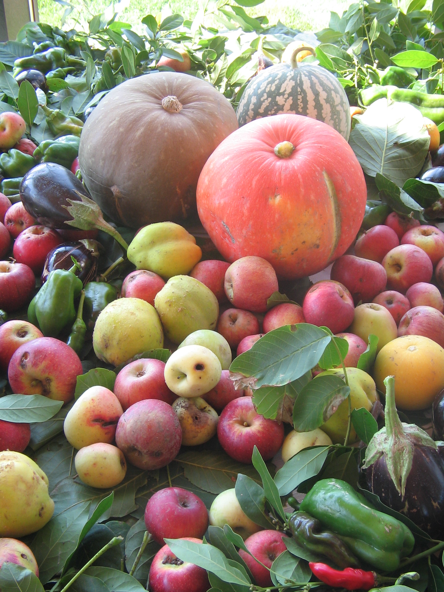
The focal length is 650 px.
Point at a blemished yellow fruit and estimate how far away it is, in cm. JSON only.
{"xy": [126, 330], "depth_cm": 76.3}
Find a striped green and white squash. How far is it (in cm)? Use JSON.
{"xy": [297, 95], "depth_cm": 104.7}
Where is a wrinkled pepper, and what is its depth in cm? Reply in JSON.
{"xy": [359, 524], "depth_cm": 54.8}
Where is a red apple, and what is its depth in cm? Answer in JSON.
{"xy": [45, 369], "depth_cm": 72.5}
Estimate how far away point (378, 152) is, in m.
1.128
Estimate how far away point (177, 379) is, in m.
0.694
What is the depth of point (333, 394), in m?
0.644
